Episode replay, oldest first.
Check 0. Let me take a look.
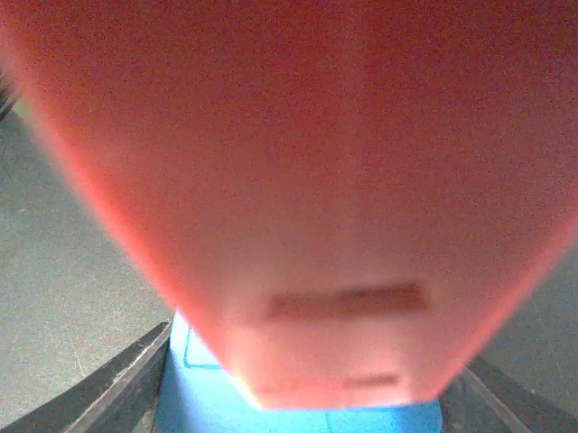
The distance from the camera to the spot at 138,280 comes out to nineteen centimetres.
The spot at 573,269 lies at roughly nineteen centimetres from the camera.
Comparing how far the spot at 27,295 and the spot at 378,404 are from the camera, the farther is the spot at 27,295.
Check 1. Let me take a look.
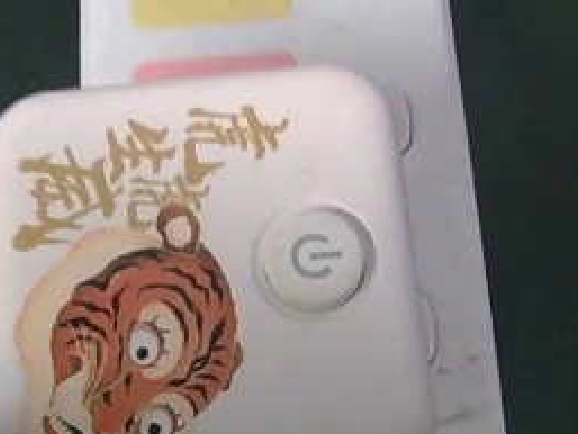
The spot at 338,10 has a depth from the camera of eighteen centimetres.
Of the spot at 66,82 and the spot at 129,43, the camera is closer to the spot at 129,43.
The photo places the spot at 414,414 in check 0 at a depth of eight centimetres.
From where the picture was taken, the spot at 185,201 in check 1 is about eleven centimetres away.
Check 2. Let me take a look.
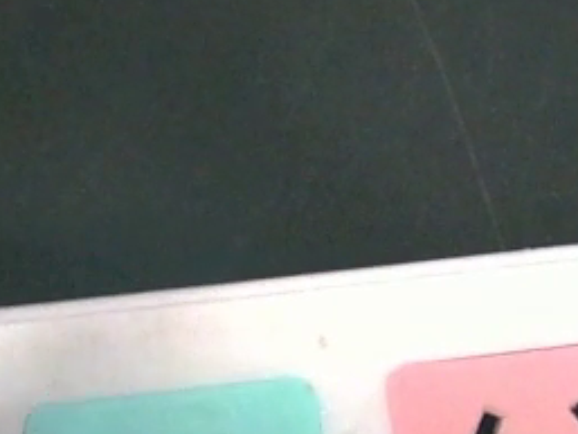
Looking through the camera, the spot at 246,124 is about fourteen centimetres away.
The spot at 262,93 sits fourteen centimetres from the camera.
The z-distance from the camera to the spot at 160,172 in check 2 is thirteen centimetres.
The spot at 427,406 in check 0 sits eight centimetres from the camera.
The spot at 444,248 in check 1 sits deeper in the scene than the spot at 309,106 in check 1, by five centimetres.
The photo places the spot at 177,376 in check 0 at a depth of eight centimetres.
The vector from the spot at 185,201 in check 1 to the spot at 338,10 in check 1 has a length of nine centimetres.
